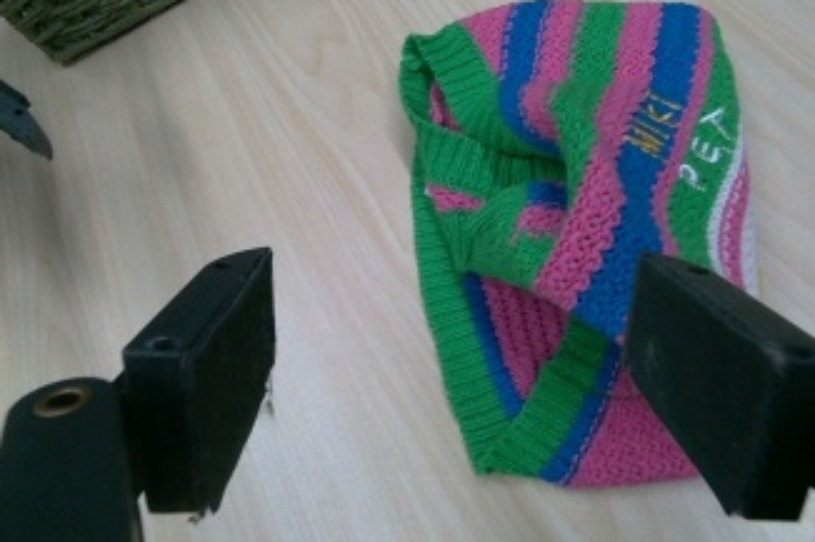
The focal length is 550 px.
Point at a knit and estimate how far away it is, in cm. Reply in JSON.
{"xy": [568, 96], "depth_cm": 17.5}
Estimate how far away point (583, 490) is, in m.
0.177
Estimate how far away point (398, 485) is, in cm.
19.1
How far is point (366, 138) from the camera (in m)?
0.254
